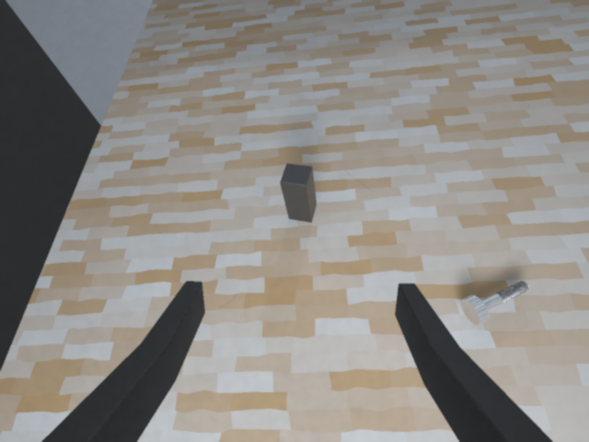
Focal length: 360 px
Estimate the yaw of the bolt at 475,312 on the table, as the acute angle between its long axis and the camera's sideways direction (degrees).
23°
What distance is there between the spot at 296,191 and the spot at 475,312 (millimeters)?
151 mm
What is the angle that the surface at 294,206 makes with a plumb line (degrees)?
0°
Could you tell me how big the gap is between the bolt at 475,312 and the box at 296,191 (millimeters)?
130 mm
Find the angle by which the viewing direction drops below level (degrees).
57°
